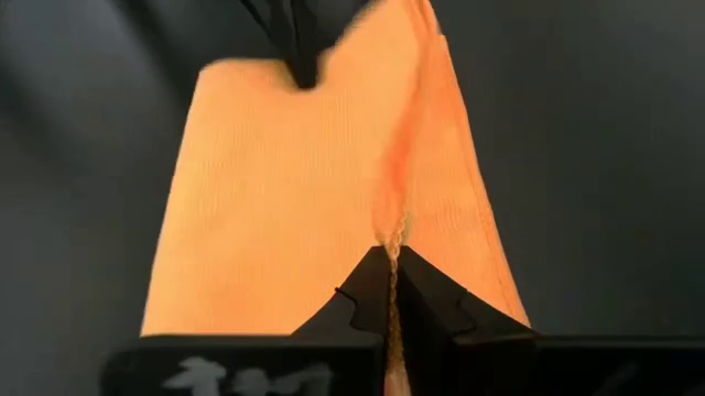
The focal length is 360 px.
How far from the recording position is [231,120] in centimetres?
19.8

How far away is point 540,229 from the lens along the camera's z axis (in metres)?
0.154

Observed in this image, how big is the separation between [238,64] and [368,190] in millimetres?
120

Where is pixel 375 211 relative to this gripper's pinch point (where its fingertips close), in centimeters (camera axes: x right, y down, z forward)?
(-0.1, -1.3, 5.5)

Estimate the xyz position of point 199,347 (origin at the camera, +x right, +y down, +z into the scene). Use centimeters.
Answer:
(-1.5, 1.4, 3.4)

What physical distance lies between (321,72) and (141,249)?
0.442 ft

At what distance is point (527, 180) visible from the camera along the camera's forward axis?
166 millimetres

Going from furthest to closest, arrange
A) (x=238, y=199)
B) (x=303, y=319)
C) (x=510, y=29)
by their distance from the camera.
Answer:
(x=510, y=29) → (x=238, y=199) → (x=303, y=319)

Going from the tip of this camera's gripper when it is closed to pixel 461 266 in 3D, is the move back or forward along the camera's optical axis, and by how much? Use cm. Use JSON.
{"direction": "forward", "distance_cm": 4.0}

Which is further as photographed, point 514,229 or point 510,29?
point 510,29

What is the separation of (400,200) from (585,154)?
90mm

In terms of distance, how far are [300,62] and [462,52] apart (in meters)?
0.094

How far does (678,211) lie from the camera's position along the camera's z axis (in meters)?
0.149

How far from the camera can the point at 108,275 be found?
0.175m

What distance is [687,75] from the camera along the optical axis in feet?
0.586

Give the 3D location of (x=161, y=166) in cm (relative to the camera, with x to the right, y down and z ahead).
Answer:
(-10.9, -1.9, 20.1)

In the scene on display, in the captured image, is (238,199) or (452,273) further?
(238,199)

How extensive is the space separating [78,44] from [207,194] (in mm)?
197

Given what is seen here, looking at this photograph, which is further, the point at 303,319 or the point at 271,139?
the point at 271,139

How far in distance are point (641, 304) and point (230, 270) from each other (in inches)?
6.63

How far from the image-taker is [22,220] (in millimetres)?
198

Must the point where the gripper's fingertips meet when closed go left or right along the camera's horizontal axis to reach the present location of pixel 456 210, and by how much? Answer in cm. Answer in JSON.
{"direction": "right", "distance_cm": 3.6}

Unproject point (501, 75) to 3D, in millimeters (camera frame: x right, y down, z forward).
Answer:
(81, -69, 196)

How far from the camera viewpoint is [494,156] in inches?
6.84

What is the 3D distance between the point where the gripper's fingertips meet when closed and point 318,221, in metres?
0.063

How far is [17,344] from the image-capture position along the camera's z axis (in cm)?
16.5

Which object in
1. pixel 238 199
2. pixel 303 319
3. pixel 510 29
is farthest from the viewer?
pixel 510 29
